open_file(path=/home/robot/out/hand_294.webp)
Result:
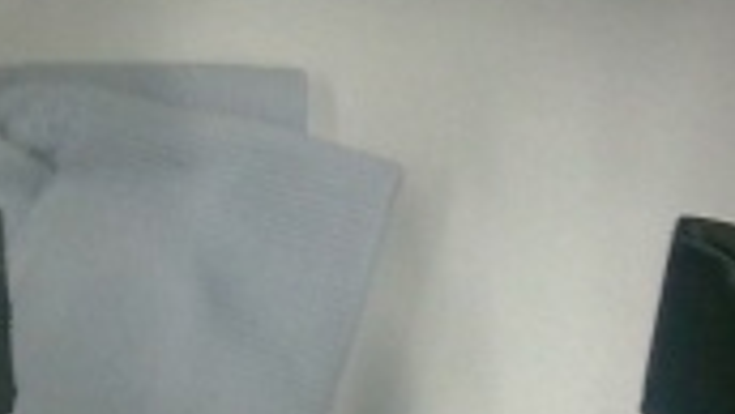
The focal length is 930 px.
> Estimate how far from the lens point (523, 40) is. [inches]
7.7in
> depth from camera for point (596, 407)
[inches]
6.7in
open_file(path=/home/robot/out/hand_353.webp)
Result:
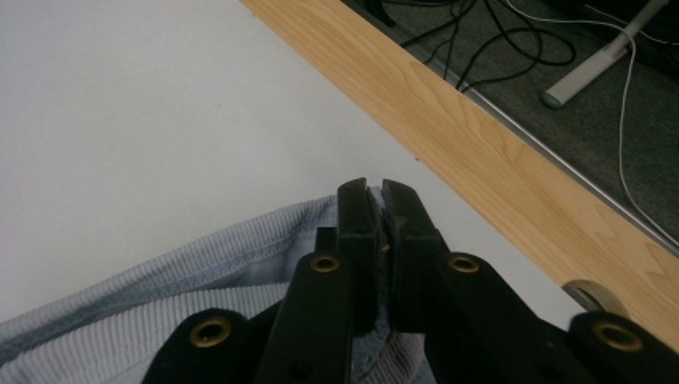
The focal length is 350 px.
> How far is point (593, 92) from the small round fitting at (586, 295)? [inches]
48.1in
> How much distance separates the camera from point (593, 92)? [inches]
45.6in
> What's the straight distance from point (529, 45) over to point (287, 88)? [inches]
50.8in
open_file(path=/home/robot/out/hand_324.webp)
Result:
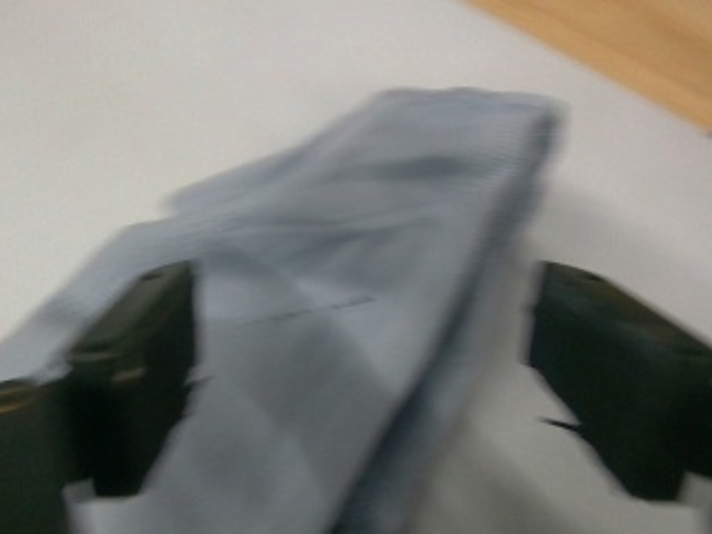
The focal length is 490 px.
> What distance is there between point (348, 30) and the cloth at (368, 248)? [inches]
4.7in
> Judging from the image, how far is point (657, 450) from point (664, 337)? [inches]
0.6in
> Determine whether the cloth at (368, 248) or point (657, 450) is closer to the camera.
point (657, 450)
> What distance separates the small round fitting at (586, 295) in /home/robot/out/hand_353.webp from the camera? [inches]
9.1in
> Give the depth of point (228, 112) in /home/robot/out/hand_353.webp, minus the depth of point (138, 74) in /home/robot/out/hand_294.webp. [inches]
3.0in
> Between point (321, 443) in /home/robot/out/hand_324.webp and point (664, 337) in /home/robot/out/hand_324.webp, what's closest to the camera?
point (664, 337) in /home/robot/out/hand_324.webp
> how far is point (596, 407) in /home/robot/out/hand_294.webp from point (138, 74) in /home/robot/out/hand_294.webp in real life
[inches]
4.2in
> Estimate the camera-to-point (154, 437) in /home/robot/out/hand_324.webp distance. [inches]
2.7in
